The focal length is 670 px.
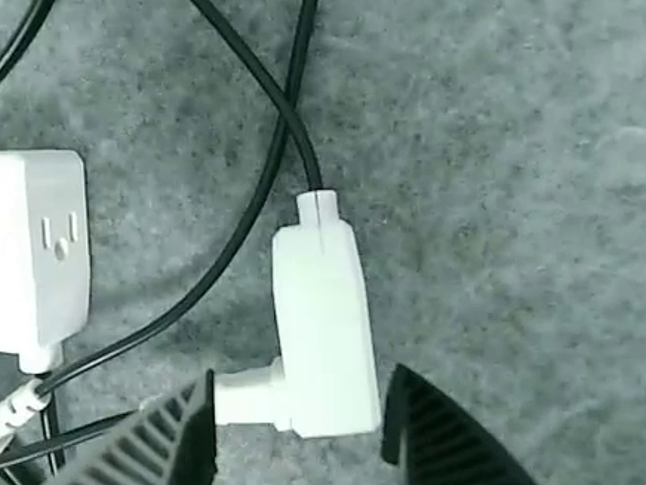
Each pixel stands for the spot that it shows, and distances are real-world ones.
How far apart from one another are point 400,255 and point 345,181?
0.079ft

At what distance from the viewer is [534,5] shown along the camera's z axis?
16.8cm

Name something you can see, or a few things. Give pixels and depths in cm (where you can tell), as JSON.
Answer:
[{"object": "short white stub", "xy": [245, 398], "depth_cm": 15.7}, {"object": "white plug", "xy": [325, 309], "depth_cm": 15.1}, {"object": "black cable", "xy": [255, 63]}]

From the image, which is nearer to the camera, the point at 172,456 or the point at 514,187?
the point at 172,456

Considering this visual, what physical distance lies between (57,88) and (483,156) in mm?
115

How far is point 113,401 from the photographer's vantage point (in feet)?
0.62

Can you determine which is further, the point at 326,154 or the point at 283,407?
the point at 326,154

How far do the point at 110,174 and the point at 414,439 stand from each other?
0.12m

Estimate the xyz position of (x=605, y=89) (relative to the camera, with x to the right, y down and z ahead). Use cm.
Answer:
(6.8, -3.7, 16.8)

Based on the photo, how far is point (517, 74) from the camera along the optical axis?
6.69 inches

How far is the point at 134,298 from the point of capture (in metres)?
0.18

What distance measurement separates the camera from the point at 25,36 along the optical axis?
0.568ft

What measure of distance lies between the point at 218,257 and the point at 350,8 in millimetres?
72

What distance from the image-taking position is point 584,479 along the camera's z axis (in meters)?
0.18

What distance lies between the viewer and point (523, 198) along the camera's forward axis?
17.3 cm

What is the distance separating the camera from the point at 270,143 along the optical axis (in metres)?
0.18

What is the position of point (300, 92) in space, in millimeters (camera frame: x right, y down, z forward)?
(-6, -39, 175)

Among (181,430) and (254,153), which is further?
(254,153)
